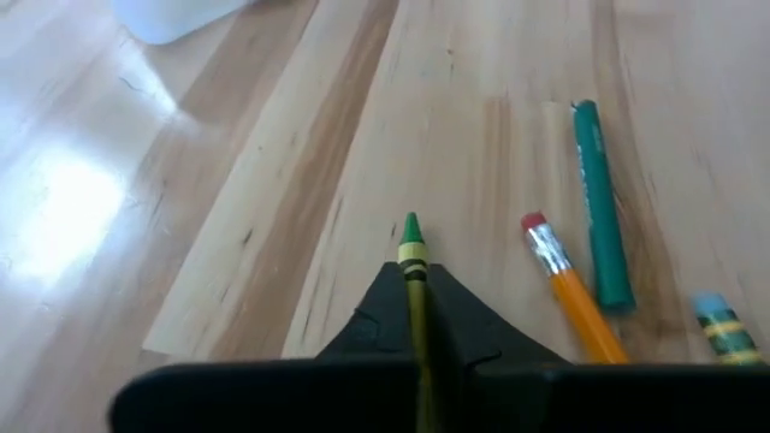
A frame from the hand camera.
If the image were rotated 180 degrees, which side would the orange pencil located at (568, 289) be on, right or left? left
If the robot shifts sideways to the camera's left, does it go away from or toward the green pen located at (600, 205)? away from
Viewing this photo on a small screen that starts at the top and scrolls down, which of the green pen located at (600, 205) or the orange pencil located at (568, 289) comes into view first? the green pen
